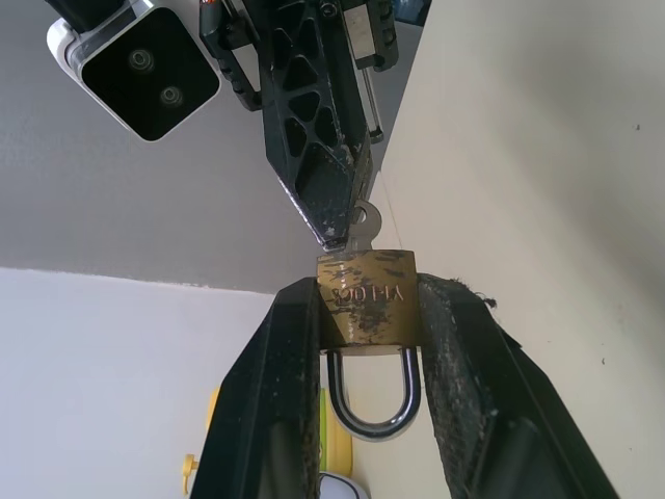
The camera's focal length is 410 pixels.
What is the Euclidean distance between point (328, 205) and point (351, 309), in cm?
2.8 centimeters
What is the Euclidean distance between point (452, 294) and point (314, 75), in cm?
7.0 centimeters
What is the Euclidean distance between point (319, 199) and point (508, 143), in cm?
22.7 centimeters
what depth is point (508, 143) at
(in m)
0.283 meters
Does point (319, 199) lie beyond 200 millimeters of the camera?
nope
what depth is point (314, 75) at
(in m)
0.111 meters
